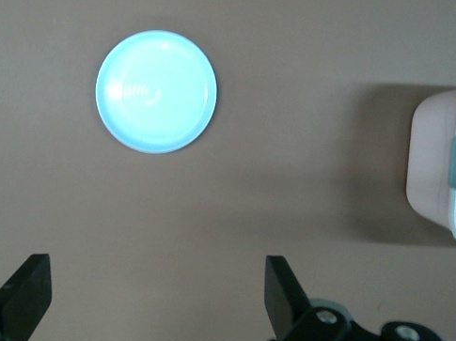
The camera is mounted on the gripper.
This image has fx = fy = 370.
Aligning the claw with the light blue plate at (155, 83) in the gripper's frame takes 30 mm left and 112 mm up.
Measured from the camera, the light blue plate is 571 mm away.
